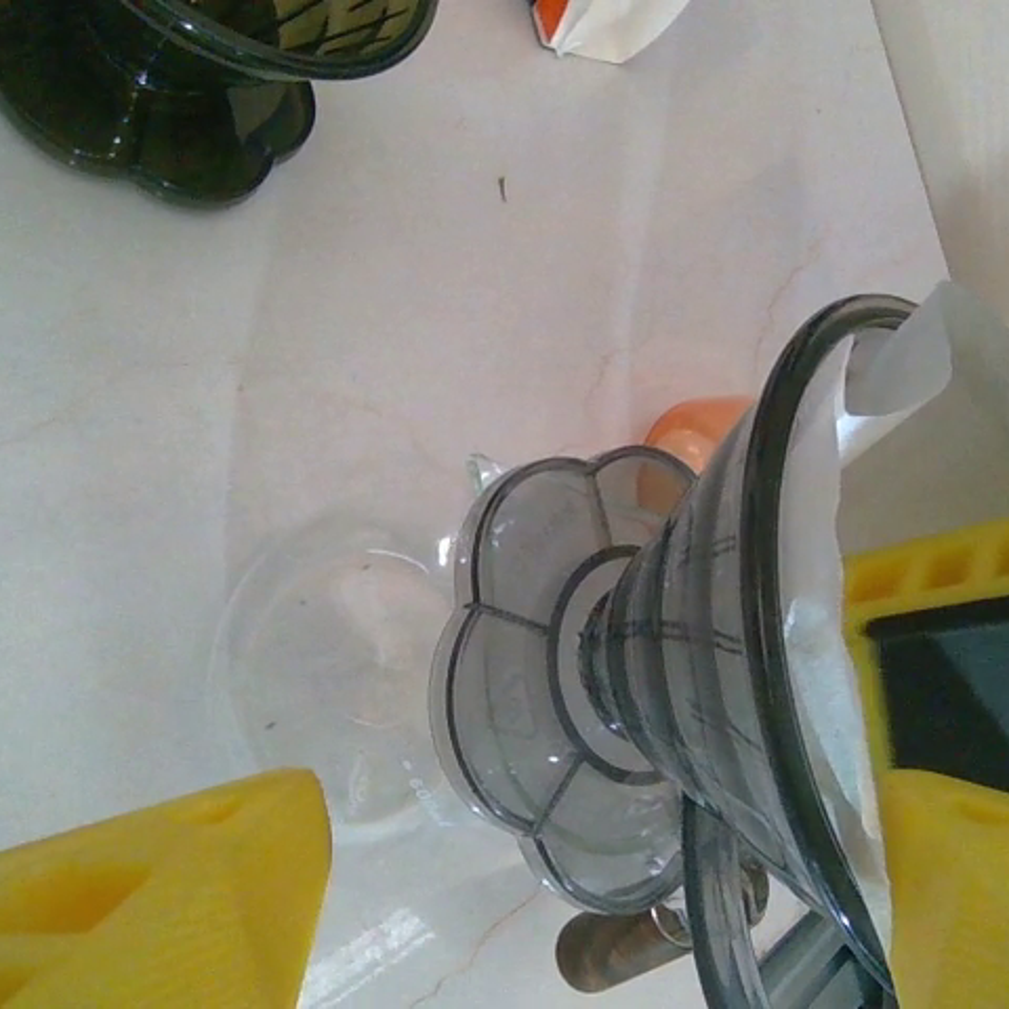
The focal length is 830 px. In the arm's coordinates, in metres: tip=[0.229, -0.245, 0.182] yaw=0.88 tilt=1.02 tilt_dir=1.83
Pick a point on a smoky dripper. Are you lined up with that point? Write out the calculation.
Smoky dripper: pixel (753, 692)
Spot straight below the gripper: (155, 796)
Gap right in the image ≈ 0.010 m
Gap up in the image ≈ 0.013 m
Image right, in the arm's axes = (cos(yaw), sin(yaw)) = (cos(0.88), sin(0.88)) = (0.637, 0.771)
Image up, in the arm's axes = (-sin(yaw), cos(yaw)) = (-0.771, 0.637)
Move = gap right × image right + gap up × image up = 0.010 × (0.637, 0.771) + 0.013 × (-0.771, 0.637) = (-0.004, 0.016) m
Target = tip + move = (0.229, -0.245) + (-0.004, 0.016) = (0.225, -0.229) m
Distance to move = √((-0.004)² + 0.016²) = 0.016 m
Lined up (within 0.02 m)? 0.016 < 0.02, so yes
